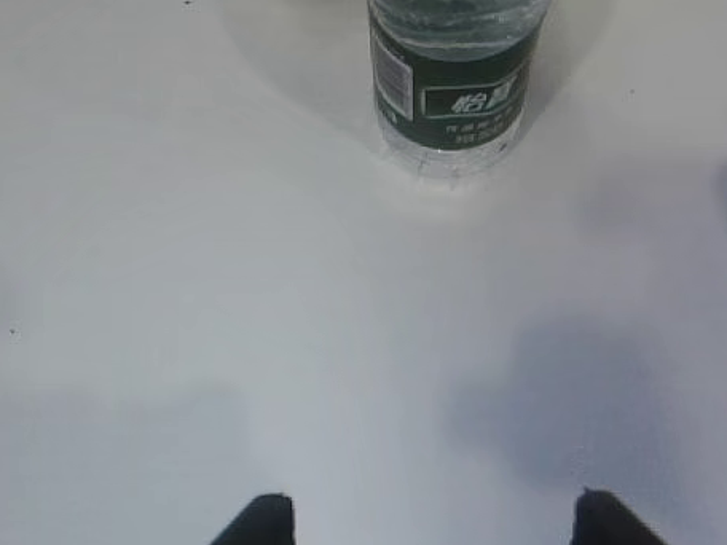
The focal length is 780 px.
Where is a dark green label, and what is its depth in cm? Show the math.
Pixel: (447, 105)
Opposite edges: (374, 80), (525, 93)
Apparent span = √((525 - 374)² + (93 - 80)²) = 152 px
Physical span ≈ 5.5 cm
Distance = focal length × physical span / apparent span = 780 × 5.5 / 152 = 28.2 cm
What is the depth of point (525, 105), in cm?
34.0
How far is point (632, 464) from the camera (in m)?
0.29
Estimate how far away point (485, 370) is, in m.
0.30
